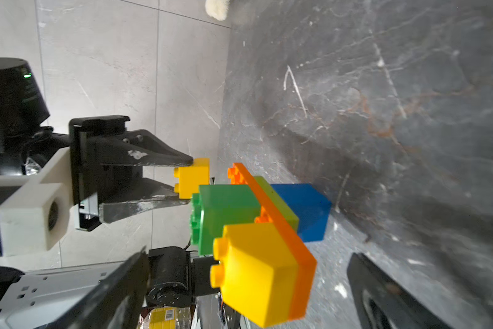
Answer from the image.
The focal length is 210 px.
The gap from the gripper tips to the green brick at (x=224, y=204) is around 4.7 centimetres.
